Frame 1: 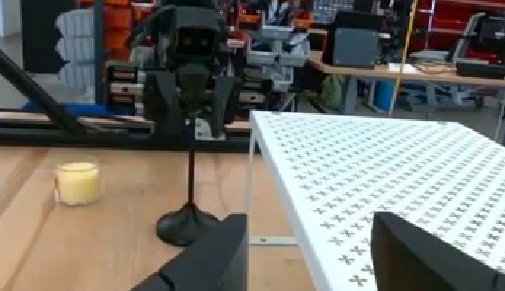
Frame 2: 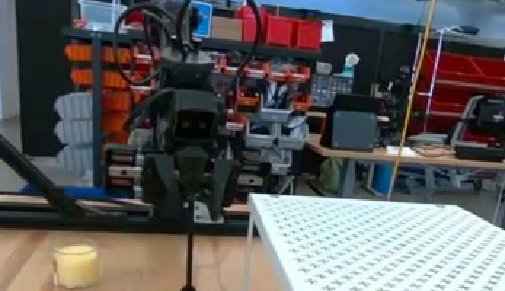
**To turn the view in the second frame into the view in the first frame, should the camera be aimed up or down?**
down

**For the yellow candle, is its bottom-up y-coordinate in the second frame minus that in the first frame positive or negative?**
negative

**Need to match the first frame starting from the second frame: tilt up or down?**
down

